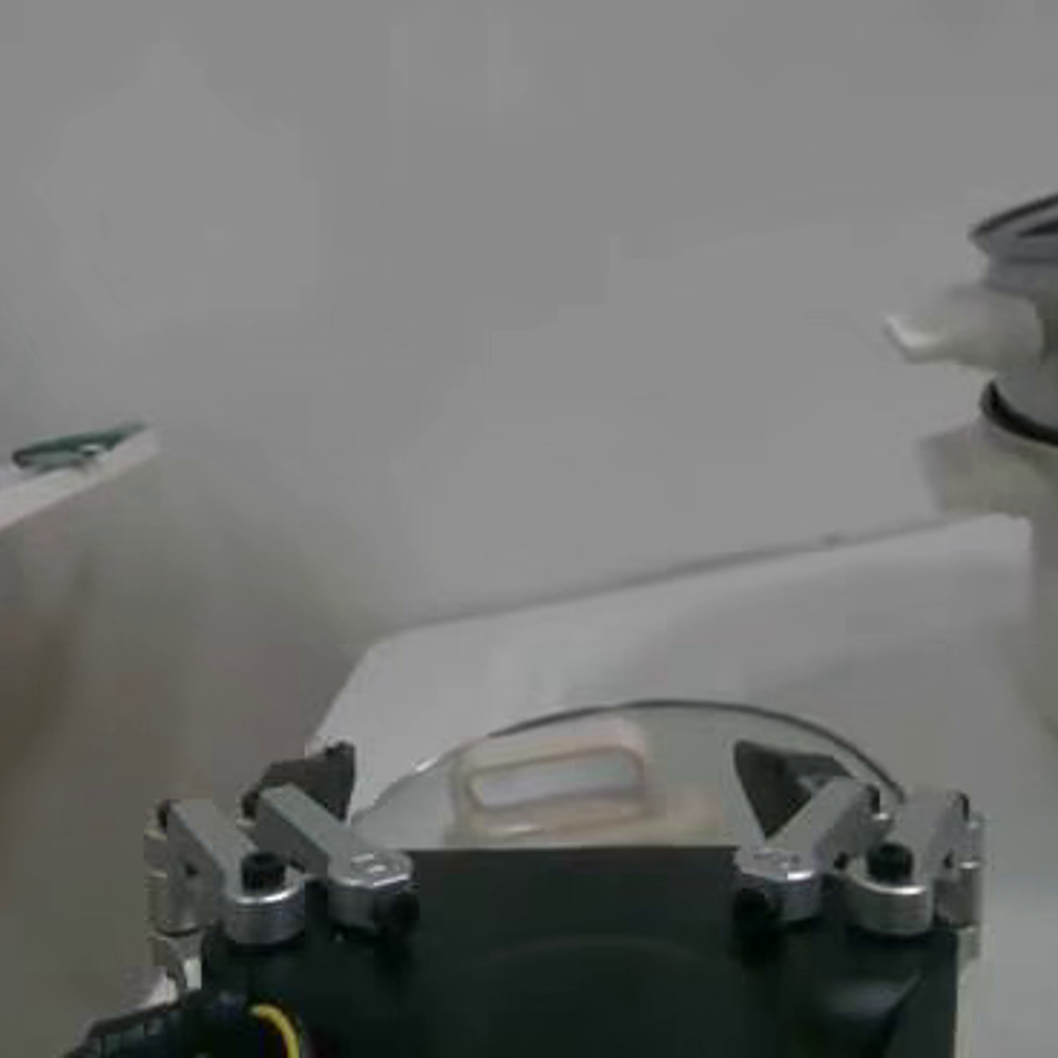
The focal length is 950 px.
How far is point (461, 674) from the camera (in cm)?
65.0
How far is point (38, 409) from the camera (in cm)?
79.7
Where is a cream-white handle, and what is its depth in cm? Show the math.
Location: (978, 329)
Endpoints: (893, 316), (1044, 337)
Size in the image = sqrt((1044 - 893)^2 + (337 - 316)^2) = 152 px
Real size ≈ 5.8 cm
Distance from the camera = focal length * real size / size in the image = 950 * 5.8 / 152 = 36.2 cm
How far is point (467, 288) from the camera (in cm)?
69.9
